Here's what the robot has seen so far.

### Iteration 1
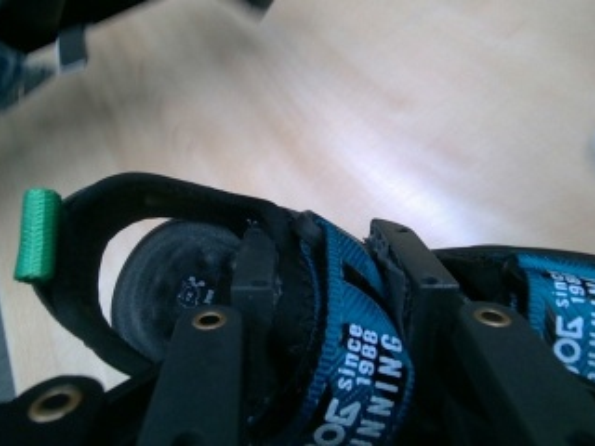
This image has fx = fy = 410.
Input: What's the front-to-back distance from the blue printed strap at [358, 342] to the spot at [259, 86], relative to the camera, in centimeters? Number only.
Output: 19.2
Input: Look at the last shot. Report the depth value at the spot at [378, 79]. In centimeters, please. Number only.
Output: 25.9

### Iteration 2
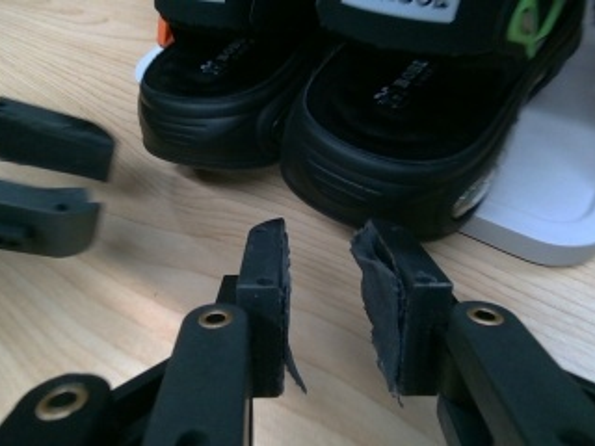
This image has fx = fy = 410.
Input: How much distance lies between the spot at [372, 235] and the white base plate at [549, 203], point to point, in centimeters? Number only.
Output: 8.6
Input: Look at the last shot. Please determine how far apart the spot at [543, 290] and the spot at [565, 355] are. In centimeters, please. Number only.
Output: 2.2
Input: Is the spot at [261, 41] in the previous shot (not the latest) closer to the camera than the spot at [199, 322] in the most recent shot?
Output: No.
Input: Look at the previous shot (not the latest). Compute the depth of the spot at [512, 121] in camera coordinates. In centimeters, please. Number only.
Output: 23.0
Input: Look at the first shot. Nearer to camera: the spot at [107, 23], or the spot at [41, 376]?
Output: spot at [41, 376]
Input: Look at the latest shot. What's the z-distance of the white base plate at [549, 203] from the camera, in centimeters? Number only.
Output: 14.1
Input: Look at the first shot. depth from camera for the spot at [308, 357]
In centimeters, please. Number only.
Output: 7.4
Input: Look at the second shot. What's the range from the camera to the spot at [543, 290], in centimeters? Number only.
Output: 13.7
